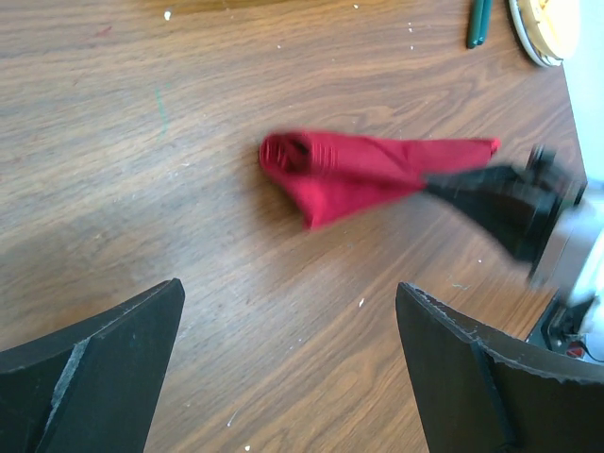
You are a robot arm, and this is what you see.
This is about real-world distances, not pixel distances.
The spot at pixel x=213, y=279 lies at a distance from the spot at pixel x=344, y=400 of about 7 in.
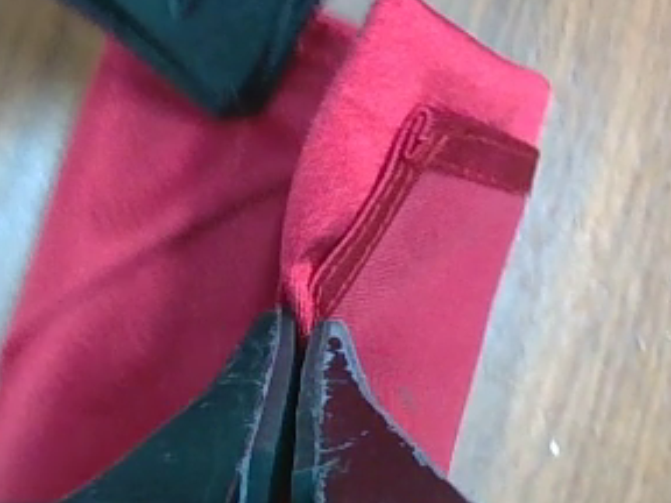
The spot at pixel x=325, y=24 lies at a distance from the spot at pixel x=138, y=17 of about 2 in.
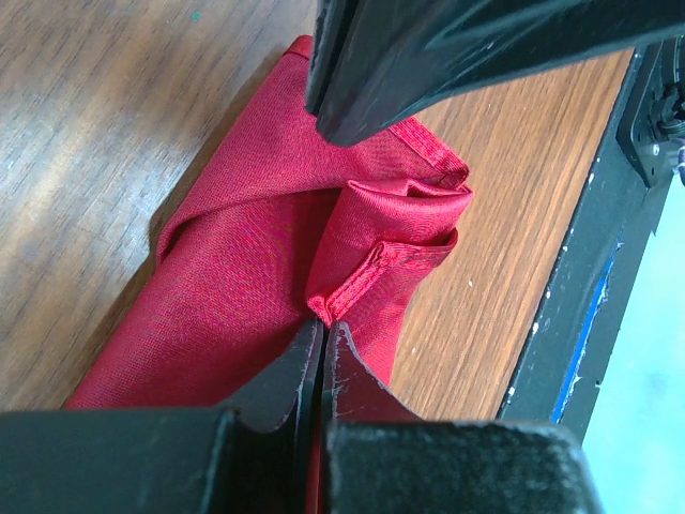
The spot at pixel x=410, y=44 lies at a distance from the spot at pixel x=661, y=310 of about 17 in.
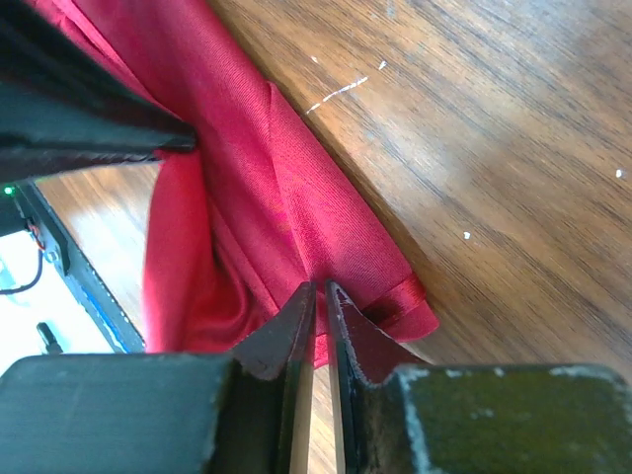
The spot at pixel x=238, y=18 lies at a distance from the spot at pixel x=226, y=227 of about 3 in.
